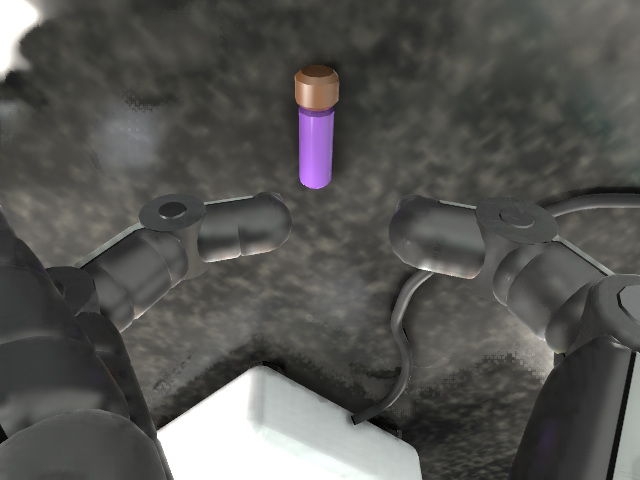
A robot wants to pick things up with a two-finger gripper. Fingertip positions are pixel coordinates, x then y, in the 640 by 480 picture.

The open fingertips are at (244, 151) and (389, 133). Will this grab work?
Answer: Yes

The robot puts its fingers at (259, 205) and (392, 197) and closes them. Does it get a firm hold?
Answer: No

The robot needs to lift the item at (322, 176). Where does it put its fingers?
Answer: [[270, 126], [361, 126]]

